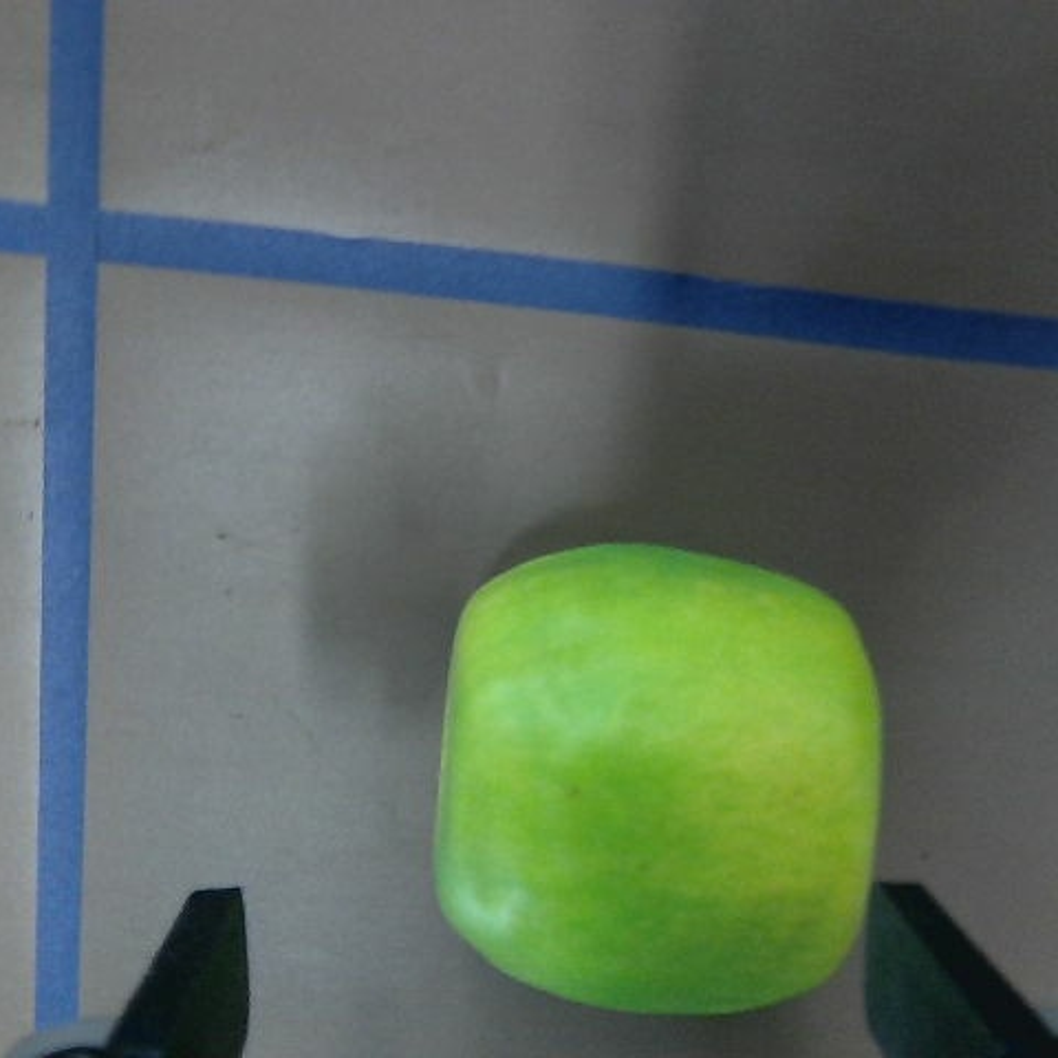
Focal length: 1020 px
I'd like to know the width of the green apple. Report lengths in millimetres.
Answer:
About 67 millimeters
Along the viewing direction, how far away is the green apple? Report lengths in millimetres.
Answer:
About 146 millimeters
